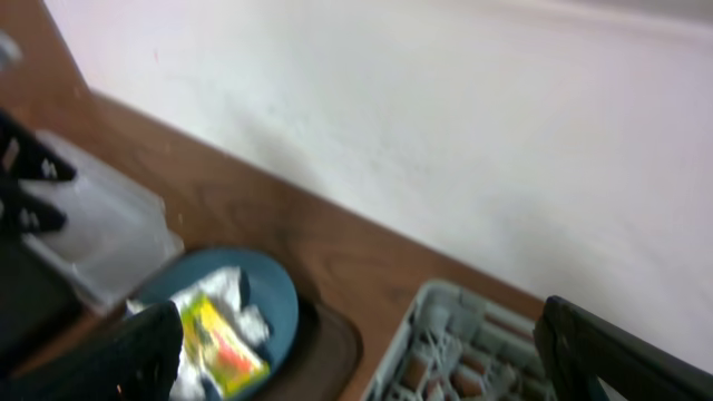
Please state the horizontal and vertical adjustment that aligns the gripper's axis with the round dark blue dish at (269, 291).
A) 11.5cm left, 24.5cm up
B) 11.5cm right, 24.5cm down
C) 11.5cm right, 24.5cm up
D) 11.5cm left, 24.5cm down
D
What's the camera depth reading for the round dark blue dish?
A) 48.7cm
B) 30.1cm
A
